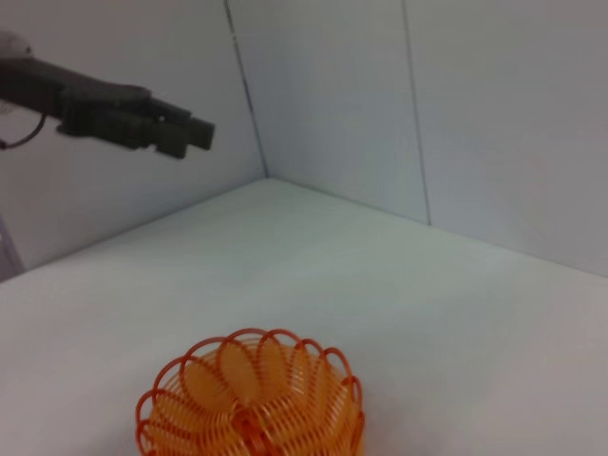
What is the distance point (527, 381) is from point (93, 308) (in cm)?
47.4

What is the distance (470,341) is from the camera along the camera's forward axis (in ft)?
1.479

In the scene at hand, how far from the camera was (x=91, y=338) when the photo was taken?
23.32 inches

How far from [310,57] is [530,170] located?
1.108 ft

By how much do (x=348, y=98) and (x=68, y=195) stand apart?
1.391 feet

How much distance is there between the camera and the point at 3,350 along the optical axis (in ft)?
2.013

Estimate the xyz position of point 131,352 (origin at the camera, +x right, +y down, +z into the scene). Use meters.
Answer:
(-0.169, 0.117, 0.549)

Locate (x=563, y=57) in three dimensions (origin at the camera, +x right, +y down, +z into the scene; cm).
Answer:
(19.2, -13.0, 44.0)

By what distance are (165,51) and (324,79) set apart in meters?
0.268

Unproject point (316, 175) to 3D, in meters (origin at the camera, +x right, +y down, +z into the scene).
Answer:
(0.010, -0.078, 0.829)

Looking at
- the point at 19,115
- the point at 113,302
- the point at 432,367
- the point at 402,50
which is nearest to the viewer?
the point at 432,367

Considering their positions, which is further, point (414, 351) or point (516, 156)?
point (516, 156)

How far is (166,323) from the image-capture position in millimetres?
587

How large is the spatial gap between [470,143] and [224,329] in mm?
295

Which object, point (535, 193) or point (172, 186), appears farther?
point (172, 186)

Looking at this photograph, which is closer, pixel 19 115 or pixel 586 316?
pixel 586 316

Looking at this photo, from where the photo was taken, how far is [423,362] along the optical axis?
43.9cm

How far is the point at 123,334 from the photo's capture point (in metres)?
0.586

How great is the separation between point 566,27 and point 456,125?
14.7 centimetres

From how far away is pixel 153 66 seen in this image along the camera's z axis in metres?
0.838

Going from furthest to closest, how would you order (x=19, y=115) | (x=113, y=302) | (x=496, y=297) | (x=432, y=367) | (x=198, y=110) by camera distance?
(x=198, y=110) > (x=19, y=115) > (x=113, y=302) > (x=496, y=297) > (x=432, y=367)

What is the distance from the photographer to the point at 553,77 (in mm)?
454

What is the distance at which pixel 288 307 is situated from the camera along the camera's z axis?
0.561 m
